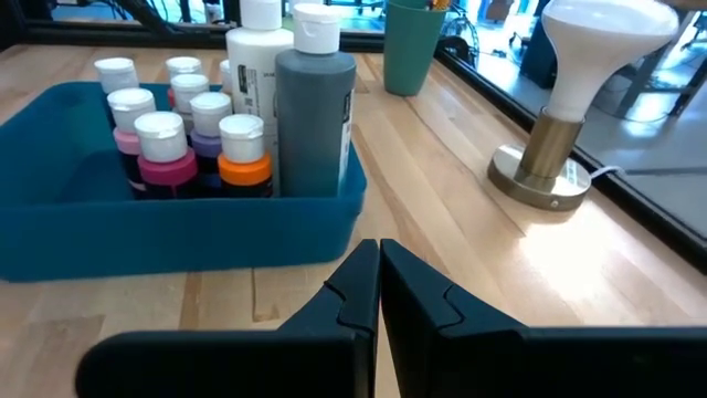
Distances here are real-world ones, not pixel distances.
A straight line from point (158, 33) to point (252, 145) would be 55.4 centimeters long.
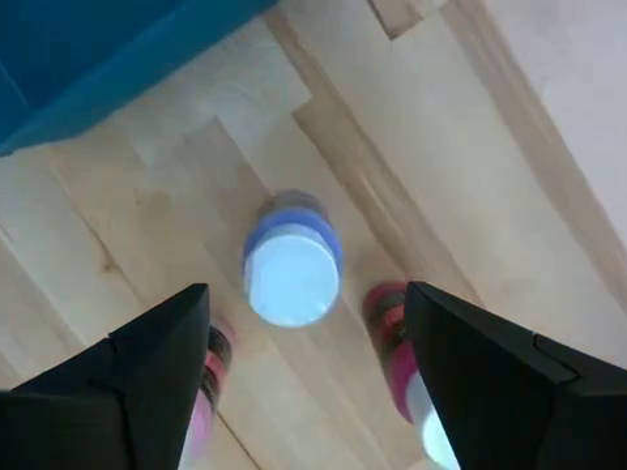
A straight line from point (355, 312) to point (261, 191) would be 8.0 centimeters long.
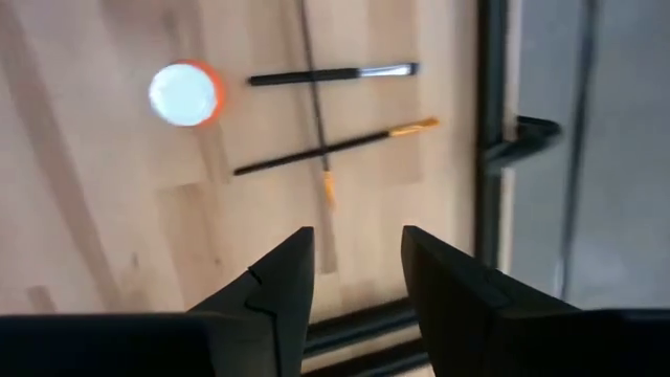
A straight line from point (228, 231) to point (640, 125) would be 190.1 centimeters long.
